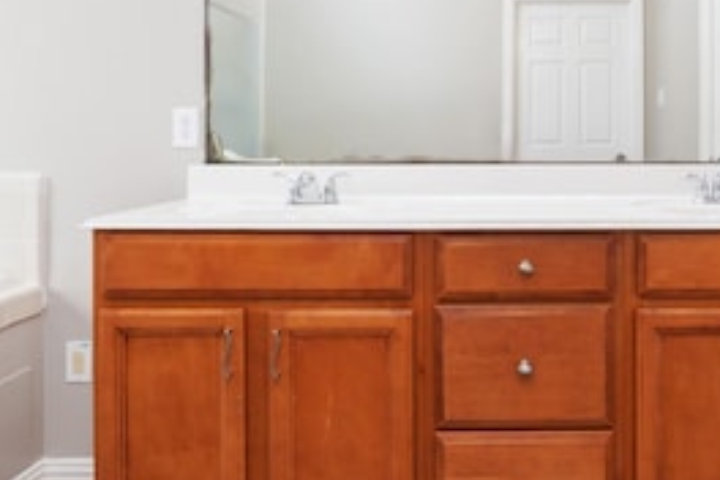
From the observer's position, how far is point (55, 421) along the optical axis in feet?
9.09

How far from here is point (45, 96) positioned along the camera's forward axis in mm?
2641

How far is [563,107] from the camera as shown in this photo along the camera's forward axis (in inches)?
92.8

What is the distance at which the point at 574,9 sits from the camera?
232 centimetres

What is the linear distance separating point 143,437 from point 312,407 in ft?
1.22

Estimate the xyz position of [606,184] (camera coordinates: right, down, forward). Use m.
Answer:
(0.71, -0.16, 2.36)

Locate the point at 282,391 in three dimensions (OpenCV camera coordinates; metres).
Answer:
(-0.15, 0.32, 1.97)

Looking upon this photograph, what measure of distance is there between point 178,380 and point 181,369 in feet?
0.08

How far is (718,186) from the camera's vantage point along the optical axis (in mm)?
2208

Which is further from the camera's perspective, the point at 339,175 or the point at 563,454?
the point at 339,175

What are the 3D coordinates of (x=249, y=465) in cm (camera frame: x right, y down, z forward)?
(-22, 48, 200)

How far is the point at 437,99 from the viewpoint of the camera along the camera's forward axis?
2.41m

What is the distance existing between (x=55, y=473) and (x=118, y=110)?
1076mm

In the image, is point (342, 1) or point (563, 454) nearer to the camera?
point (563, 454)

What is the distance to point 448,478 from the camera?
1.94 meters

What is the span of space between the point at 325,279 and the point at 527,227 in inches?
18.0

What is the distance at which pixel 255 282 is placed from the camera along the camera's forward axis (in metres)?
1.96

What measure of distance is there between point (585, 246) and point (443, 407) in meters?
0.47

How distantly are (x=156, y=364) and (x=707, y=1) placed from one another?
1.72m

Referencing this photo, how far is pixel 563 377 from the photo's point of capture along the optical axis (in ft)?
6.17
